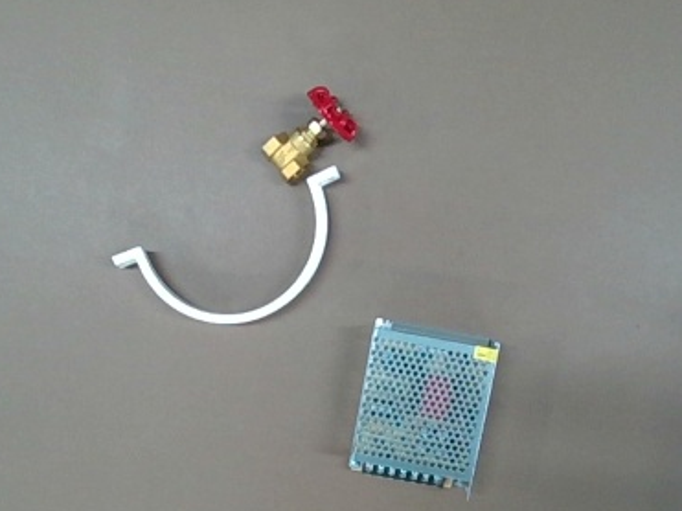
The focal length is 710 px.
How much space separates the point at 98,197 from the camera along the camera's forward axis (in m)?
0.611

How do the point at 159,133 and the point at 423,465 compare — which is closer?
the point at 423,465

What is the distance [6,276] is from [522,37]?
478 mm

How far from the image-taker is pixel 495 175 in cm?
60.1

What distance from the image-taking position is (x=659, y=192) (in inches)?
23.45

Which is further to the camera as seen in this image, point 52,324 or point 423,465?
point 52,324

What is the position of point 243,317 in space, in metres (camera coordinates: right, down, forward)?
(-0.080, 0.051, 0.581)

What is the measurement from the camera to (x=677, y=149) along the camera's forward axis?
1.956ft

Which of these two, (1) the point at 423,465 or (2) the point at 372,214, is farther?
(2) the point at 372,214

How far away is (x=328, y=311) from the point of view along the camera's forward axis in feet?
1.972

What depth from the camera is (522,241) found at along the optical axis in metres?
0.598

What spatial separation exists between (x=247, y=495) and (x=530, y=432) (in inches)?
9.78

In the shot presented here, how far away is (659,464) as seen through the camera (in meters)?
0.588

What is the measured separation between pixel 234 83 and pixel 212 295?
177 millimetres

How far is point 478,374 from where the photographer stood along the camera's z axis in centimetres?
55.7

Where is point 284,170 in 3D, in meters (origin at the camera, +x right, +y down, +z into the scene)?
(-0.046, -0.067, 0.585)

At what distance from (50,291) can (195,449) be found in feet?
0.604

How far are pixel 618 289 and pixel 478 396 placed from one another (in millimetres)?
152

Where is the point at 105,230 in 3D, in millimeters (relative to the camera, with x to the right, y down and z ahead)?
(-200, -20, 610)

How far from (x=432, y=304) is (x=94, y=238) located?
0.959 ft

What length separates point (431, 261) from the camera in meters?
0.600
